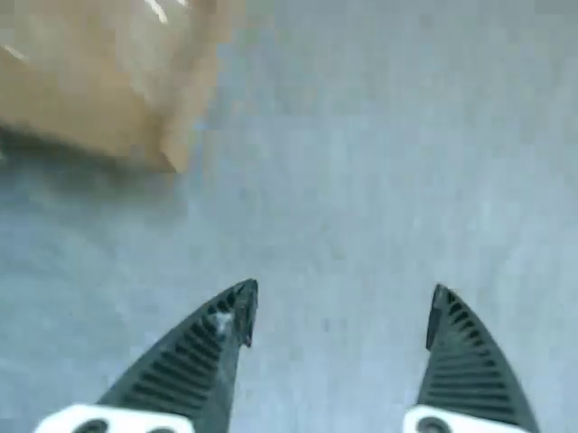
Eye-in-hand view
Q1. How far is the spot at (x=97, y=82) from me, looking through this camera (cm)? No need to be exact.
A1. approximately 23 cm

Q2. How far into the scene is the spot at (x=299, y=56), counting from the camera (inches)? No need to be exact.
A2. approximately 10 in

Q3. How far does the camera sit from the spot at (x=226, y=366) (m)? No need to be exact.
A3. approximately 0.10 m

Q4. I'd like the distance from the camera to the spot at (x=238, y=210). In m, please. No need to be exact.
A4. approximately 0.24 m

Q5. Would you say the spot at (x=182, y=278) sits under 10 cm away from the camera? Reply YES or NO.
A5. NO

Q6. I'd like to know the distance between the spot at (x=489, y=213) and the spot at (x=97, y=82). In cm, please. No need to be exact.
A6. approximately 26 cm

